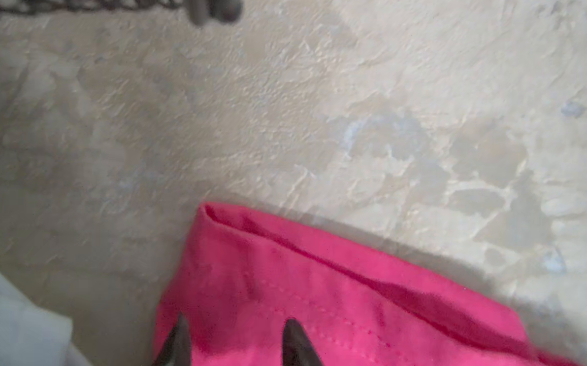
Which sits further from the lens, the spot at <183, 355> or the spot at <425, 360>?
spot at <425, 360>
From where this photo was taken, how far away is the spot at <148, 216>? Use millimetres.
109
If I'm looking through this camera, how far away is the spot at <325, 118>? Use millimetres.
123
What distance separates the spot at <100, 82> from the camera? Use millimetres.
105
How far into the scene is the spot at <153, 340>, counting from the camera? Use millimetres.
110
